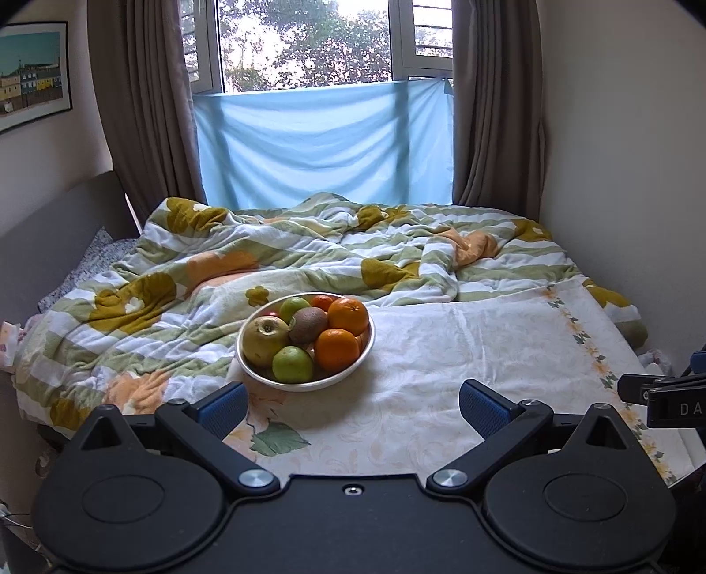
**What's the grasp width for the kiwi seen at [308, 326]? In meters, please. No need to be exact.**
approximately 0.06 m

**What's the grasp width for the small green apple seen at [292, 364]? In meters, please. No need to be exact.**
approximately 0.05 m

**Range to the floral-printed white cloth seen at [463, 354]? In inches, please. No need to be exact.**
approximately 17 in

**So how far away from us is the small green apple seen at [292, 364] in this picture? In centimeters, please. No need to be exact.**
approximately 38 cm

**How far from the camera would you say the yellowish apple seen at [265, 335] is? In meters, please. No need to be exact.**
approximately 0.41 m

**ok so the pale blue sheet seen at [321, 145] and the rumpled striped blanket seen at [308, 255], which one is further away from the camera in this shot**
the pale blue sheet

